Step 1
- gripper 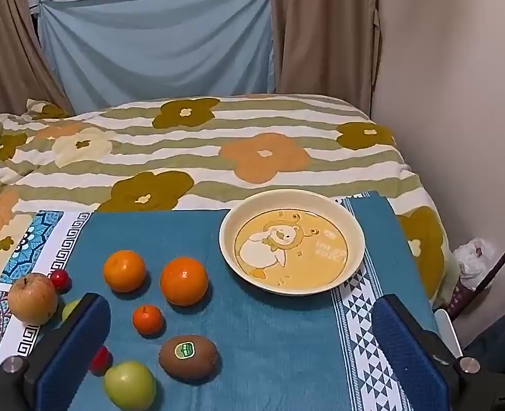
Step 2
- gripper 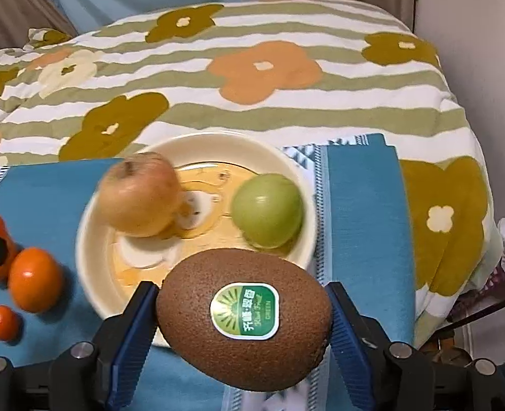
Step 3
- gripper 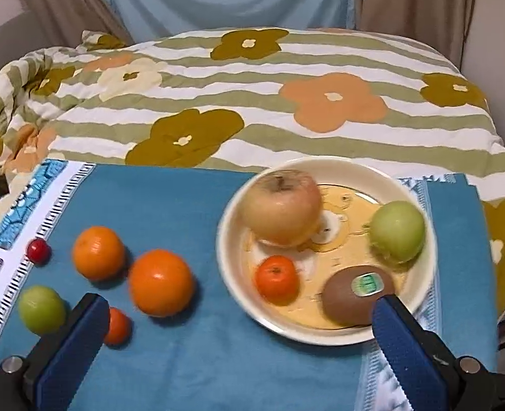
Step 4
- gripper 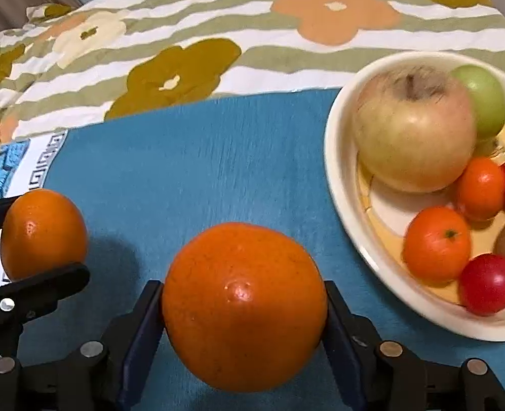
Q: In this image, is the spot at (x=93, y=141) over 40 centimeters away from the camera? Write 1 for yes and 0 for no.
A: 0
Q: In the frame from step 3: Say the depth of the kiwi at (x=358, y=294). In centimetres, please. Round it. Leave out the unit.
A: 22
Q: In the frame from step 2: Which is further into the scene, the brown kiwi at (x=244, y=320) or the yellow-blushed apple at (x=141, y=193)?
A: yellow-blushed apple
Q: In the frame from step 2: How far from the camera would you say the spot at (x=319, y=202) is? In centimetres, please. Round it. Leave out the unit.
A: 27
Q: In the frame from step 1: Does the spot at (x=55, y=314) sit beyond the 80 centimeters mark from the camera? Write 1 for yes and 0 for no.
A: 0
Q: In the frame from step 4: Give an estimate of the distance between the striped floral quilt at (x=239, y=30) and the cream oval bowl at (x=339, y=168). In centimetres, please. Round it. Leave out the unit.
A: 56
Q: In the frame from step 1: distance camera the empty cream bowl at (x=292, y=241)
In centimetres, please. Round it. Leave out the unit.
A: 45
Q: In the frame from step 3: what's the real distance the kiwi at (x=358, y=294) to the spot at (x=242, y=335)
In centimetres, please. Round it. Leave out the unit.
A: 10
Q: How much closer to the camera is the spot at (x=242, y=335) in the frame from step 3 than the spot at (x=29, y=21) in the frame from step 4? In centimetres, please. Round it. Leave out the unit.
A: 82
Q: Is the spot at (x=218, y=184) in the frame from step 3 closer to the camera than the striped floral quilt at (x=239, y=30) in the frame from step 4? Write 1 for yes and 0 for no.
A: 1
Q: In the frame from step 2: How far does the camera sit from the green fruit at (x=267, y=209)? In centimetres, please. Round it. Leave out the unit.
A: 22
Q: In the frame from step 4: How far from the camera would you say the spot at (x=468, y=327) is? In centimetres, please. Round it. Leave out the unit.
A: 11
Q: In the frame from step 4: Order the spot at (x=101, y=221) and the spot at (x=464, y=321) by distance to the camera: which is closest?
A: spot at (x=464, y=321)
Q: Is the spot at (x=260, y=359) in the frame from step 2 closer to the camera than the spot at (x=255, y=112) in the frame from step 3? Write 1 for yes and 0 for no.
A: 1
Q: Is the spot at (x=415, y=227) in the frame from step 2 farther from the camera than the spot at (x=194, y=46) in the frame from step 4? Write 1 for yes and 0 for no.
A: 0
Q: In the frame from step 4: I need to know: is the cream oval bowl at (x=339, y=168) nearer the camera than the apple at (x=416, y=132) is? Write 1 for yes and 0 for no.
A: 0
